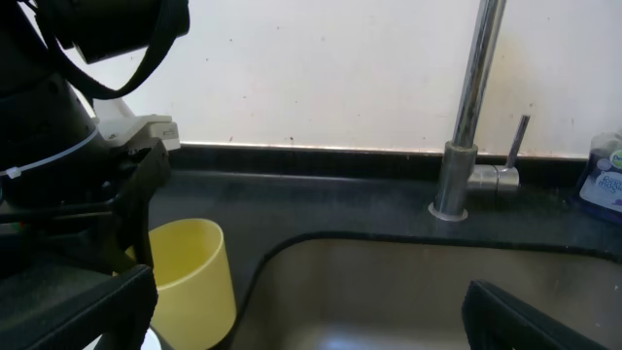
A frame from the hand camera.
### For someone opposite the camera, to bring the faucet closer to the yellow cup, should I say move it to your right or left?
right

### If both were the same real size, which would look bigger in the photo: the yellow cup or the faucet?
the yellow cup

### Making a two-panel strip of the yellow cup and the faucet arranged as they are in the photo, which panel goes on the right, the yellow cup or the faucet?
the faucet

